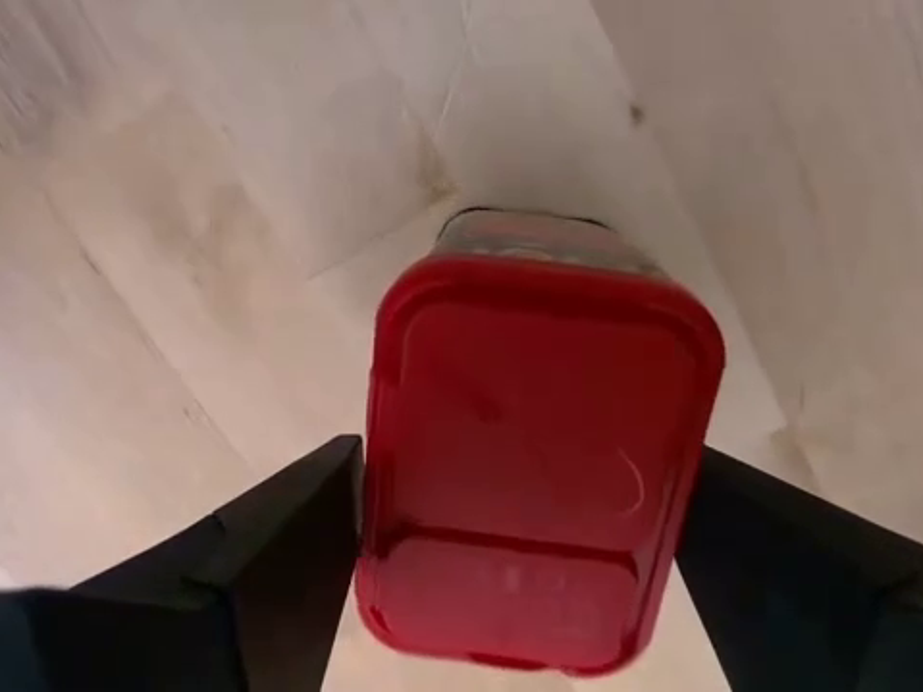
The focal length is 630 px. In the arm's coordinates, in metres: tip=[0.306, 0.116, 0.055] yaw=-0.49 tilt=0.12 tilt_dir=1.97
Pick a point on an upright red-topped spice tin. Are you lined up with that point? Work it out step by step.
Upright red-topped spice tin: at (523, 461)
Where the gripper would land: (520, 460)
Error right in the picture: about 0.001 m
Error up in the picture: about 0.009 m
Picture right, in the arm's axes = (cos(yaw), sin(yaw)) = (cos(-0.49), sin(-0.49)) = (0.882, -0.471)
Picture up, in the arm's axes = (-sin(yaw), cos(yaw)) = (0.471, 0.882)
Move = error right * picture right + error up * picture up = 0.001 * (0.882, -0.471) + 0.009 * (0.471, 0.882) = (0.005, 0.007) m
Goal = tip + move = (0.306, 0.116) + (0.005, 0.007) = (0.311, 0.123) m
Distance to move = sqrt(0.005^2 + 0.007^2) = 0.009 m
Lined up (within 0.02 m)? 0.009 < 0.02, so yes
